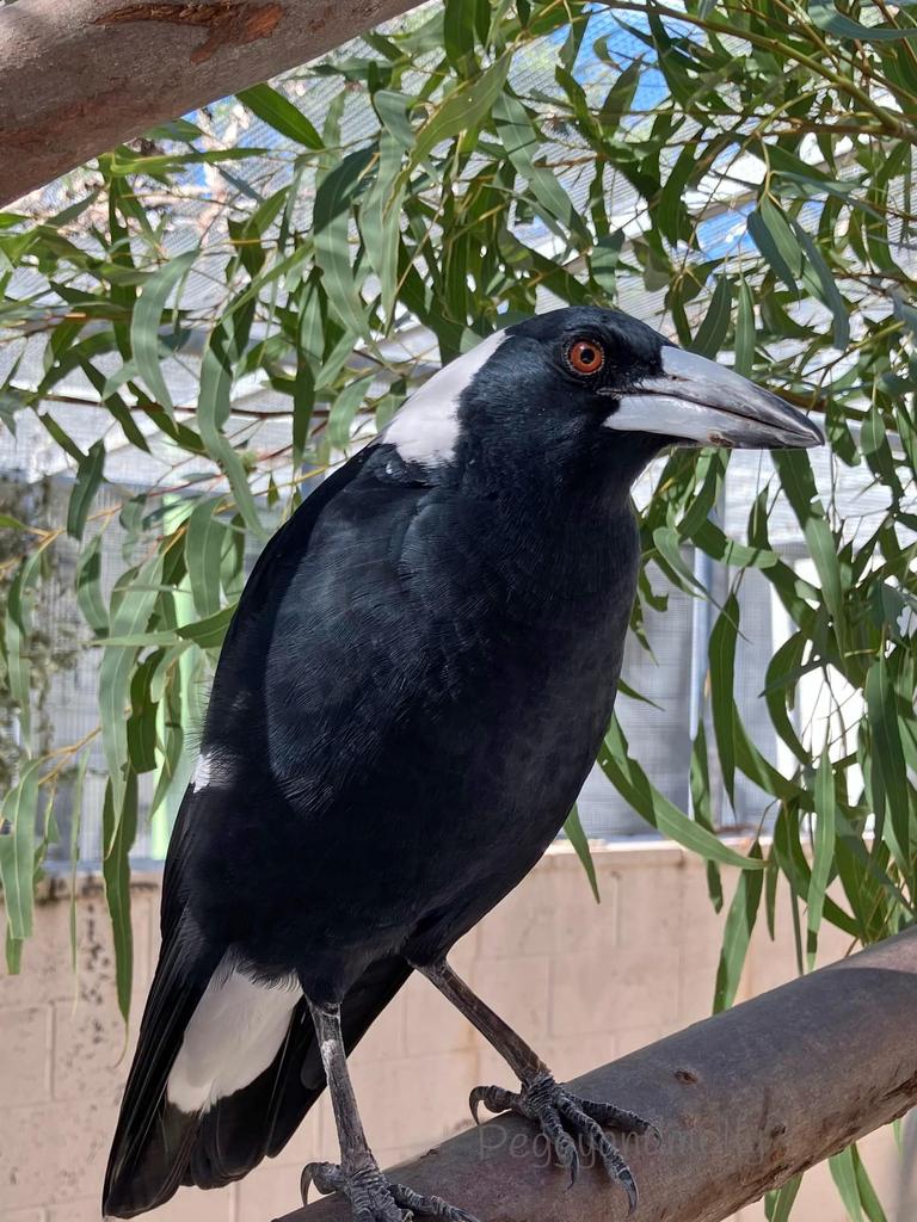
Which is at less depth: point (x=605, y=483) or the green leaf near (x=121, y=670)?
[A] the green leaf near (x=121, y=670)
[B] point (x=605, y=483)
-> [B] point (x=605, y=483)
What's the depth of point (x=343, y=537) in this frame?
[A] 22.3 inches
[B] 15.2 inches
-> [A] 22.3 inches
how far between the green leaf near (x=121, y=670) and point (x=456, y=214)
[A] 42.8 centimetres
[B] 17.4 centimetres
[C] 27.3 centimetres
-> [B] 17.4 centimetres
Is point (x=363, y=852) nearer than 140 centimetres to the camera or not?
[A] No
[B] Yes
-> [B] Yes
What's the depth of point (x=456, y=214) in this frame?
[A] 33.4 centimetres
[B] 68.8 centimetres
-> [B] 68.8 centimetres
